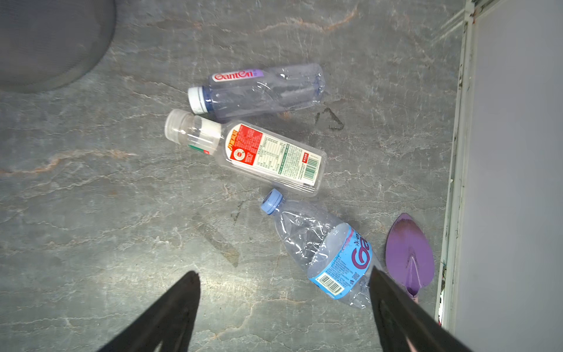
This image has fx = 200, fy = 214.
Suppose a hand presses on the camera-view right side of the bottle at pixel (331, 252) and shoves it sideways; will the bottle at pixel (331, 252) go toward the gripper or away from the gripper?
toward the gripper
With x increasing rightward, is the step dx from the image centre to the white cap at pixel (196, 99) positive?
no
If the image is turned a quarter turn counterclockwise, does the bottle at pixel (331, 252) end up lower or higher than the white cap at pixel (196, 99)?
higher
